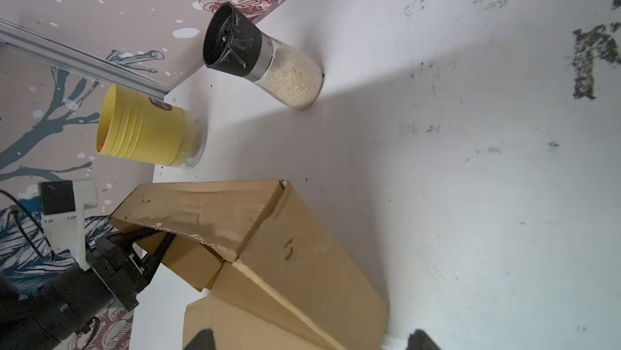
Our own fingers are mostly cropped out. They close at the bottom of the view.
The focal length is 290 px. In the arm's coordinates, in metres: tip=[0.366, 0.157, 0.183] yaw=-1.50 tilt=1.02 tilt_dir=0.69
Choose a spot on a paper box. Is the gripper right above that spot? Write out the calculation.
Paper box: at (303, 283)
Spot straight below the gripper: (465, 304)
Error right in the picture: about -0.055 m
Error up in the picture: about 0.016 m
Picture right, in the arm's axes = (cos(yaw), sin(yaw)) = (cos(-1.50), sin(-1.50)) = (0.071, -0.997)
Picture up, in the arm's axes = (-sin(yaw), cos(yaw)) = (0.997, 0.071)
Move = error right * picture right + error up * picture up = -0.055 * (0.071, -0.997) + 0.016 * (0.997, 0.071) = (0.012, 0.056) m
Target = tip + move = (0.366, 0.157) + (0.012, 0.056) = (0.378, 0.213) m
Distance to move = sqrt(0.012^2 + 0.056^2) = 0.057 m
Lined up (within 0.02 m)? 0.057 >= 0.02, so no
